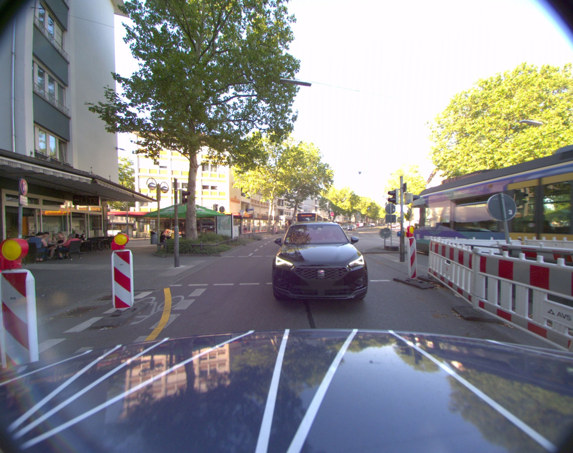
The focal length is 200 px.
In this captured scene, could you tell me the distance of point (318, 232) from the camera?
5.09m

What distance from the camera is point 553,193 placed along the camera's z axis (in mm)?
4962

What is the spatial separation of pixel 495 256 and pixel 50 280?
11.7 meters

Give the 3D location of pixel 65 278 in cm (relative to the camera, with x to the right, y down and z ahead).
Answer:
(-718, 160, 650)

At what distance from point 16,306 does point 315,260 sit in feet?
11.7

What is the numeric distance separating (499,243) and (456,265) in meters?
4.07

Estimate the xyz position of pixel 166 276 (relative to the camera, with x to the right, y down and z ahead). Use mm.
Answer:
(-4113, 1617, 6827)

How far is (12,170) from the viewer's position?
6013mm

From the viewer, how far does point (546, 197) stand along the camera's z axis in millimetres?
5029

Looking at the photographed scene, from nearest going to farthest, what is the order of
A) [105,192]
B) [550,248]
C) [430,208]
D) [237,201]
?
[550,248]
[430,208]
[105,192]
[237,201]

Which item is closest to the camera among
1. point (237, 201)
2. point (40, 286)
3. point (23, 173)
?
point (40, 286)

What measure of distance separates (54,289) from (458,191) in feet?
43.9

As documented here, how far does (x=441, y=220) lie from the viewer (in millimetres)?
8523

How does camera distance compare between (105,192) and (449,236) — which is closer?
(449,236)

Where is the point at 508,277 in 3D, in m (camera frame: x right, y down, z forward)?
(2.92, 0.64, 2.66)

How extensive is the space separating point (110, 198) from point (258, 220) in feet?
106

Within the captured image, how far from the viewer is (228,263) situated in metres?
8.96

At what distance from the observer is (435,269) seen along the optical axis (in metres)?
4.84

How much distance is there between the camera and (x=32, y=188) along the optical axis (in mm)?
9339

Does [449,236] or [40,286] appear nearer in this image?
[40,286]

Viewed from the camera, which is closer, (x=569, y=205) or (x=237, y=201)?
(x=569, y=205)

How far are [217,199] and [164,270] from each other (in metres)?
25.6

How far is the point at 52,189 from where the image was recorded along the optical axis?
10167 millimetres
